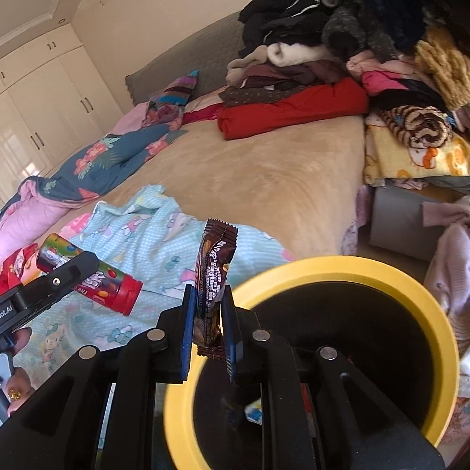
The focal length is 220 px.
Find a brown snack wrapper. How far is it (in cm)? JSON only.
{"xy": [218, 245], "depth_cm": 11.5}
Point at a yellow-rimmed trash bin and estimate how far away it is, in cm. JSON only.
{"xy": [363, 307], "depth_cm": 18.9}
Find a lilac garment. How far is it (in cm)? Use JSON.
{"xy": [133, 119], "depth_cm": 124.6}
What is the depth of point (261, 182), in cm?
42.1
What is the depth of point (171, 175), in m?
0.688
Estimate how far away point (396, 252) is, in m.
0.547
